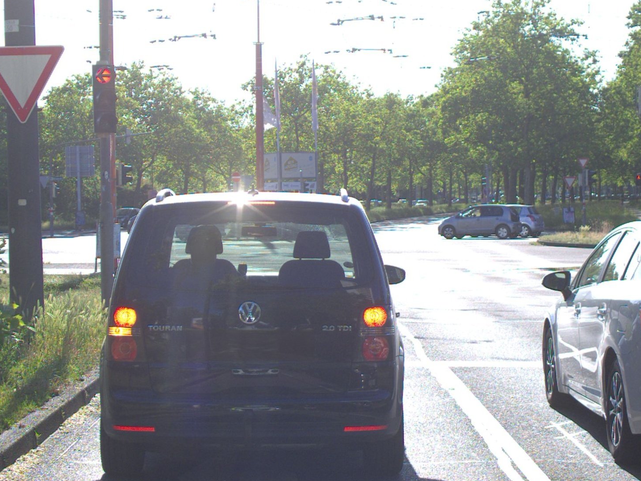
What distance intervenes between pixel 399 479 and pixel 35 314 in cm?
681

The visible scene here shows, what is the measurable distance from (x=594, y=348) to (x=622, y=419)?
3.15 feet

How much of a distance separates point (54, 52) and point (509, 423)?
6.10 metres

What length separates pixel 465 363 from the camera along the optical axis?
15.1m

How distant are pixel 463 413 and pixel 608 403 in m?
1.84

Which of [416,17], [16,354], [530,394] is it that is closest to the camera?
[16,354]

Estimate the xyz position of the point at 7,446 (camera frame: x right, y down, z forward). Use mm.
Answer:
(-1854, 1215, 8932)

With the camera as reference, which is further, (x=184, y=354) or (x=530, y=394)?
(x=530, y=394)

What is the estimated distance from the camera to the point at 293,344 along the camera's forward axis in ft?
26.5

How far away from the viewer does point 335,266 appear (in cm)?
802

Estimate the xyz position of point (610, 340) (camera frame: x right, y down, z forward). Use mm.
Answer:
(1838, 631, 9611)

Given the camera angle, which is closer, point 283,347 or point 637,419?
point 283,347

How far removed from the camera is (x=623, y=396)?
9.43 m

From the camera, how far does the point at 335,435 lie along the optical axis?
26.4ft

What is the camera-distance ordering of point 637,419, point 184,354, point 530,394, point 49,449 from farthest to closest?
point 530,394
point 49,449
point 637,419
point 184,354

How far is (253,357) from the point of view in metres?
7.98

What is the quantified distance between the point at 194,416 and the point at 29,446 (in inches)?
67.1

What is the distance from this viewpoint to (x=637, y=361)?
877 centimetres

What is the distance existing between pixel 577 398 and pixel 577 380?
0.38 metres

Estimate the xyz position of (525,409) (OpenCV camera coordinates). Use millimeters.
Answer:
(1593, 1303, 11751)

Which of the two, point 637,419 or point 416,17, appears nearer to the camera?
point 637,419

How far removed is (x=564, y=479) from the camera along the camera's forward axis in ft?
28.2

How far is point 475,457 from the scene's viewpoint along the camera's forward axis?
9434 mm
